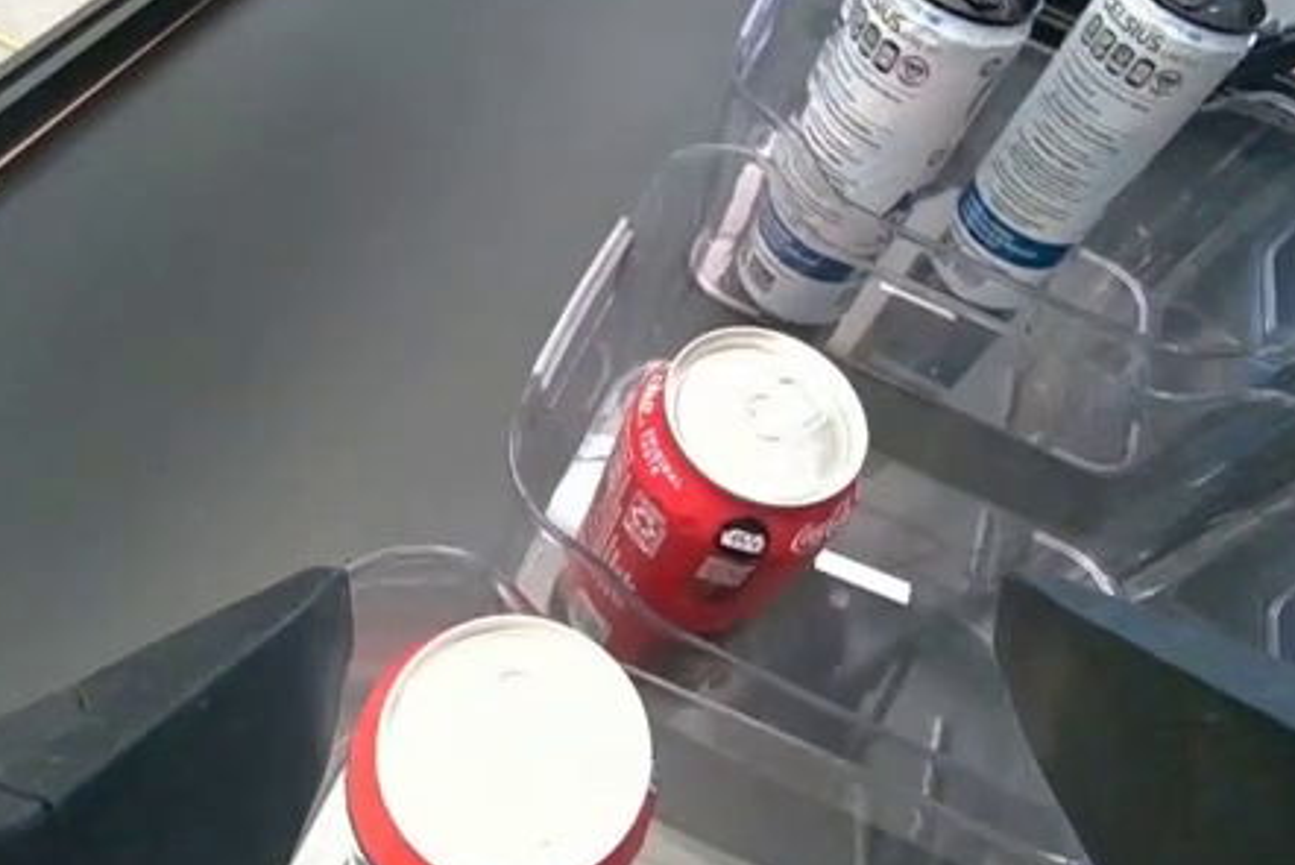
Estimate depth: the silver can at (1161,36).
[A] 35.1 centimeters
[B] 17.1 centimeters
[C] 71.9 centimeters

[A]

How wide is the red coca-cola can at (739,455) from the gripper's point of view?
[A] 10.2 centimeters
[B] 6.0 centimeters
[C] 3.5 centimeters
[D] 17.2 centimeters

[B]

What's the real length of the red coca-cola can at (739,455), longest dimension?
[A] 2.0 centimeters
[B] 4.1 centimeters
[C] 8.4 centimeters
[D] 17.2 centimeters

[C]

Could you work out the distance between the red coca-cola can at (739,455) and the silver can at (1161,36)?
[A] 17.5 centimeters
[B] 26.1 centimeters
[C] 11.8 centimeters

[B]

